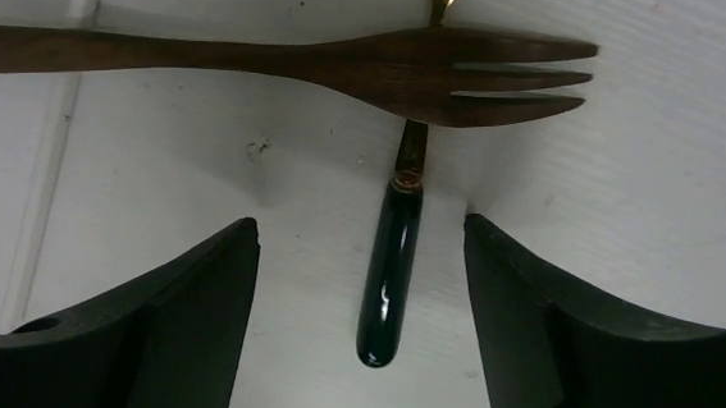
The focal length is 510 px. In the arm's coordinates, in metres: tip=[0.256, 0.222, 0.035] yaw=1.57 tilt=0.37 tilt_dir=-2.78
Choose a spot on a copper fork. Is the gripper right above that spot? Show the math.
Copper fork: pixel (351, 62)
Spot straight below the gripper: (366, 206)
Offset right in the picture ≈ -0.001 m
Offset up in the picture ≈ 0.050 m
Picture right, in the arm's axes = (cos(yaw), sin(yaw)) = (cos(1.57), sin(1.57)) = (0.001, 1.000)
Picture up, in the arm's axes = (-sin(yaw), cos(yaw)) = (-1.000, 0.001)
Move = offset right × picture right + offset up × picture up = -0.001 × (0.001, 1.000) + 0.050 × (-1.000, 0.001) = (-0.050, -0.001) m
New position = tip + move = (0.256, 0.222) + (-0.050, -0.001) = (0.206, 0.221) m
Length of the move = √((-0.050)² + (-0.001)²) = 0.050 m
Lined up (within 0.02 m)? 0.050 ≥ 0.02, so no
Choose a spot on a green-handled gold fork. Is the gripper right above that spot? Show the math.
Green-handled gold fork: pixel (393, 273)
Spot straight below the gripper: (366, 206)
Offset right in the picture ≈ 0.009 m
Offset up in the picture ≈ -0.019 m
Picture right, in the arm's axes = (cos(yaw), sin(yaw)) = (cos(1.57), sin(1.57)) = (0.001, 1.000)
Picture up, in the arm's axes = (-sin(yaw), cos(yaw)) = (-1.000, 0.001)
Move = offset right × picture right + offset up × picture up = 0.009 × (0.001, 1.000) + (-0.019) × (-1.000, 0.001) = (0.019, 0.009) m
New position = tip + move = (0.256, 0.222) + (0.019, 0.009) = (0.275, 0.231) m
Length of the move = √(0.019² + 0.009²) = 0.021 m
Lined up (within 0.02 m)? 0.021 ≥ 0.02, so no
